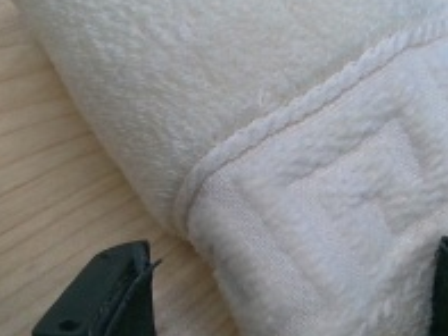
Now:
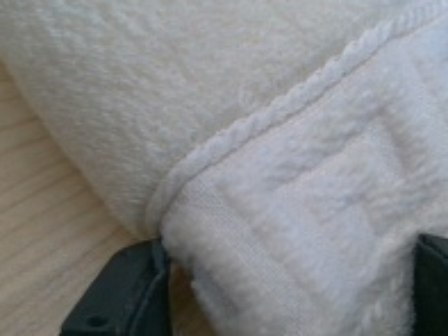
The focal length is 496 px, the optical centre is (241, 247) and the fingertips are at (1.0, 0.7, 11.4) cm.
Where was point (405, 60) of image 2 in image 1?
[421, 67]
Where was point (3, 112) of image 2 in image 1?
[62, 127]
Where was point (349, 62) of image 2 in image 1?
[366, 67]
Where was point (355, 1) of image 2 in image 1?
[373, 12]
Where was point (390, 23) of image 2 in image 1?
[406, 34]
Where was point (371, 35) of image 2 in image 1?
[388, 43]
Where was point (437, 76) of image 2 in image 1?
out of view
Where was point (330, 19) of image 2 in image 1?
[349, 27]
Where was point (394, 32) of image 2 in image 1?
[411, 42]
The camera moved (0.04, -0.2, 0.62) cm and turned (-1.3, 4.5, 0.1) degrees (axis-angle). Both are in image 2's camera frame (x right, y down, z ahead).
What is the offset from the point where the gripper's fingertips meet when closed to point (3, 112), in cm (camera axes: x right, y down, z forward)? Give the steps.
In image 1: (62, 127)
Lens distortion: small
Without the rotation = (62, 127) rotated by (1.3, -4.5, -0.1) degrees = (15, 111)
Disparity in x = 15 - 3 = 12 px
Pixels from centre = 15 - 241 = -226 px
Depth = (focal length · move right - pixels from centre · move ahead) / disparity = (496 · 0.04 - (-226) · 0.62) / 12 = (19.84 - (-140.12)) / 12 = 159.96 / 12 = 13.3 cm
Right of the camera = (x - centre x) · depth / focal length = (3 - 241) · 13.3 / 496 = -6.4 cm
Down from the camera = (y - centre y) · depth / focal length = (112 - 247) · 13.3 / 496 = -3.6 cm
Offset = (right, down, depth) - fingertips = (-6.4, -3.6, 13.3) - (1.0, 0.7, 11.4) = (-7.4, -4.3, 1.9) cm
If I closed now, would that point be between the fingertips? no
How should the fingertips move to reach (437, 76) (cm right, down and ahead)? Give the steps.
In image 1: out of view, so can't triangulate
Estimated depth ≈ 11.8 cm
Right of the camera = (x - centre x) · depth / focal length = (437 - 241) · 11.8 / 496 = 4.7 cm
Down from the camera = (y - centre y) · depth / focal length = (76 - 247) · 11.8 / 496 = -4.1 cm
Offset = (right, down, depth) - fingertips = (4.7, -4.1, 11.8) - (1.0, 0.7, 11.4) = (3.7, -4.8, 0.4) cm
If I closed now, would that point be between the fingertips? no
